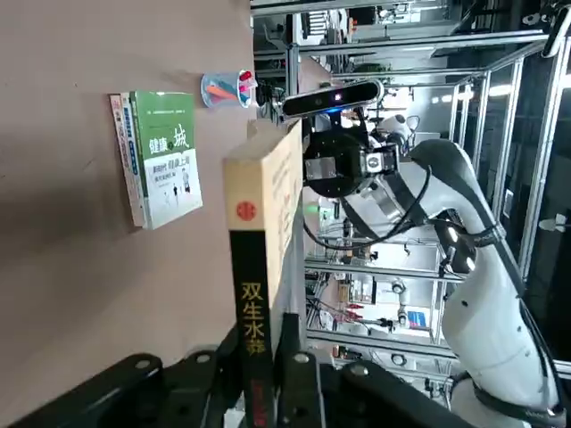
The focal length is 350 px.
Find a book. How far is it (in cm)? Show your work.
Position in the image: (163, 115)
Endpoints: (161, 92), (175, 218)
Size in pixels = √((175 - 161)² + (218 - 92)²) = 127 px
Real size ≈ 23.6 cm
Depth = focal length × real size / size in pixels = 350 × 23.6 / 127 = 65.0 cm
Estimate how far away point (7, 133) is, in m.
0.410
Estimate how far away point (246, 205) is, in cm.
9.5
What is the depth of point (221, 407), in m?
0.098
